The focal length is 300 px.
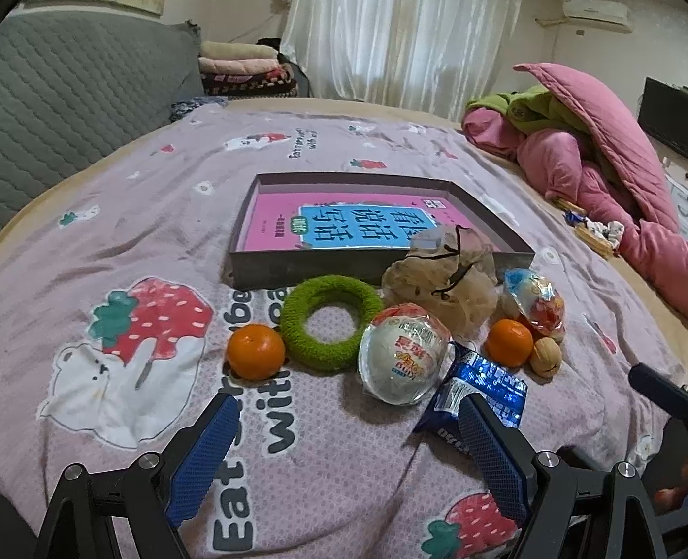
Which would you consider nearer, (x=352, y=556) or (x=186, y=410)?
(x=352, y=556)

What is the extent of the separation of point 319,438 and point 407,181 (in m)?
0.40

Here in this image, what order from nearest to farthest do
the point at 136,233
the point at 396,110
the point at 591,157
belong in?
the point at 136,233
the point at 591,157
the point at 396,110

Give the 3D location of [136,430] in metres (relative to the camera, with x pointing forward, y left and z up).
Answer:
(0.143, 0.134, -0.091)

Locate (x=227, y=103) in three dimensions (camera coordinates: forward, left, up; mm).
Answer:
(1338, 612, 948)

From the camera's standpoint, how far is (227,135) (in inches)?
26.20

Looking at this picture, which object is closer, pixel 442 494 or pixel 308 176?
pixel 442 494

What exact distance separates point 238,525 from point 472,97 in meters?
3.46

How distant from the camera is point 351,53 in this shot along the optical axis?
7.270ft

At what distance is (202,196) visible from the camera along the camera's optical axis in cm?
38.0

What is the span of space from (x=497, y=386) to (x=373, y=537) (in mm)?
114

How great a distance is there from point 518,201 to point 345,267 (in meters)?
0.47

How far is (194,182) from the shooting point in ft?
1.35

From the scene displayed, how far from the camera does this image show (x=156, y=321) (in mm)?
205

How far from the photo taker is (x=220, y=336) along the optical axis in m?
0.20

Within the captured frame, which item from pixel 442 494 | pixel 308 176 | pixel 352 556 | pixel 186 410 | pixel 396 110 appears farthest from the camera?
pixel 396 110

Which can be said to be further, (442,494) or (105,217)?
(105,217)

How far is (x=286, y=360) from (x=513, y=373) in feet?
0.58

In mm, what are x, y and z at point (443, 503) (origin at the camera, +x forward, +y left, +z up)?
(131, -57, -125)

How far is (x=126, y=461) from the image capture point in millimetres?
125

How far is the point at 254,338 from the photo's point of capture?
18.6 cm

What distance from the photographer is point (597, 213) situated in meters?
0.52

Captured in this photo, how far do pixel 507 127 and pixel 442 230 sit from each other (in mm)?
993
